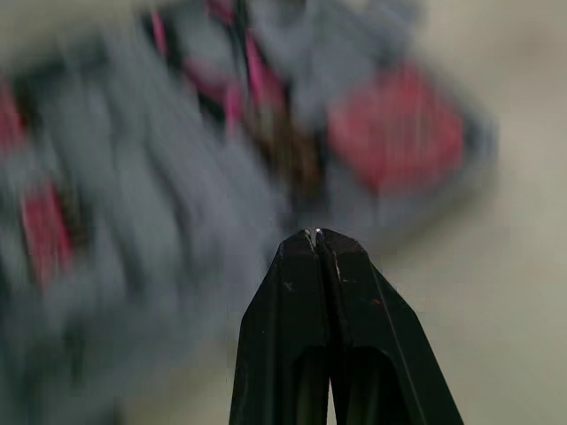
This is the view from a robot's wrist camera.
Q1. Give me the range from the camera to the surface at <325, 290>.
A1. 69 mm

Q2. Can you tell how far the surface at <18, 220> is from the camera?
A2. 171 mm

Q3. Range to the surface at <348, 127>?
A3. 175 mm

Q4. Is distance camera to the surface at <57, 255> smaller than 300 mm?
A4. yep

Q5. What's the distance to the surface at <316, 129> from the camera position?
A5. 183 mm

Q6. Please compute the straight-line distance between the surface at <57, 255> and the surface at <348, 127>.
A6. 154 mm

Q7. How far do you reckon the surface at <18, 220> is from the surface at <386, 175>?
A7. 181 mm

Q8. Camera distance of the surface at <386, 175>?
A8. 161 mm

